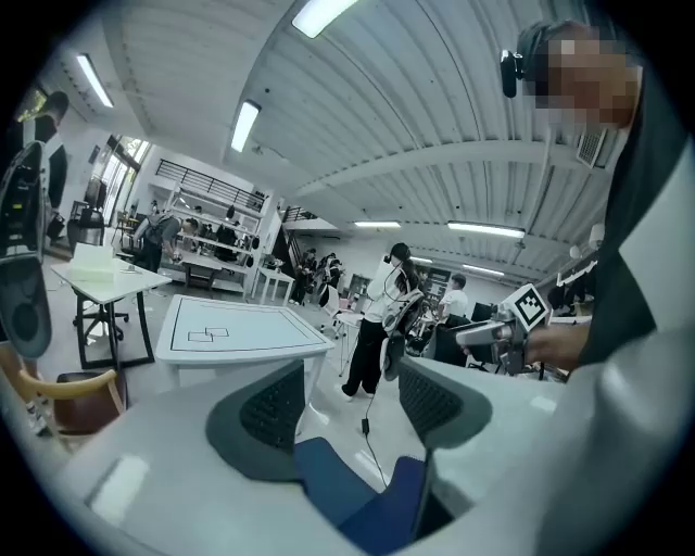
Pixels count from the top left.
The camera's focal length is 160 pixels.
Query: Where in the image do you see a white table, and how far from the camera (in m)? Format: JSON
Result: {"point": [235, 327], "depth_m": 0.67}
